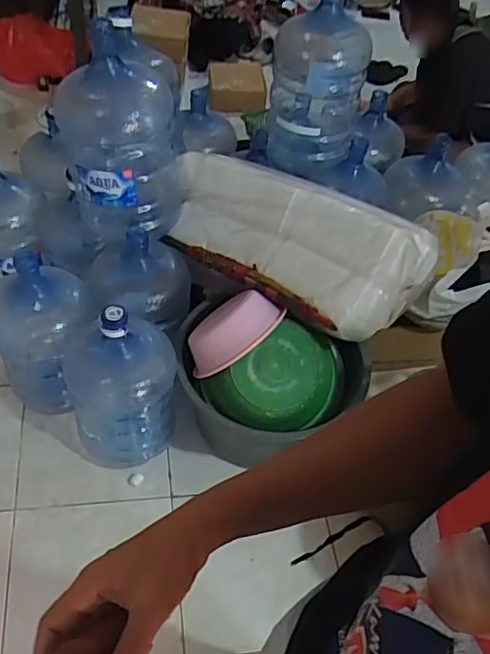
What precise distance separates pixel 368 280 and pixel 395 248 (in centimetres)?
9.2

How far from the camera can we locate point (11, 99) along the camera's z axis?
2.620 meters

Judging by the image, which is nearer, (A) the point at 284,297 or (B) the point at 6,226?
(A) the point at 284,297

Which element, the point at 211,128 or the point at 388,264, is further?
the point at 211,128

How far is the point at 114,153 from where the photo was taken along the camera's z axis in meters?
1.367

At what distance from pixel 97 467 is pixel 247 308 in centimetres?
62.2

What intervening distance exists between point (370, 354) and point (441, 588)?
1447 mm

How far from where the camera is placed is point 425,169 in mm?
1932

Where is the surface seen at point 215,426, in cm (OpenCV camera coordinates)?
(-7.5, 24.7, 138.4)

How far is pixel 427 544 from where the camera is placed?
0.328m

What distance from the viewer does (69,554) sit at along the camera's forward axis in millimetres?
1288

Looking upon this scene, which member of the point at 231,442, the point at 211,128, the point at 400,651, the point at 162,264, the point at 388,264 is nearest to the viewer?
the point at 400,651

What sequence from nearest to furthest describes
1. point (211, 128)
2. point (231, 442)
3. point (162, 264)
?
point (231, 442) < point (162, 264) < point (211, 128)

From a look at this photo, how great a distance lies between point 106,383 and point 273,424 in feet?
1.440

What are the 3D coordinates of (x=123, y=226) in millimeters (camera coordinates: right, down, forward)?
(-304, -245, 1435)

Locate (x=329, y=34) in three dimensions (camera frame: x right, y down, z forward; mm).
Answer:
(224, -777, 1635)

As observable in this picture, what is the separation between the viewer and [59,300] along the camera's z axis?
1.450 metres

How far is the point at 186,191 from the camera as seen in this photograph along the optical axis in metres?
1.577

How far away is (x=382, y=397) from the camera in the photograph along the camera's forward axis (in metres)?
0.461

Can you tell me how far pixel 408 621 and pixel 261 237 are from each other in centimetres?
120.3

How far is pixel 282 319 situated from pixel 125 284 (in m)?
0.481

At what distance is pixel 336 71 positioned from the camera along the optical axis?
1.630m
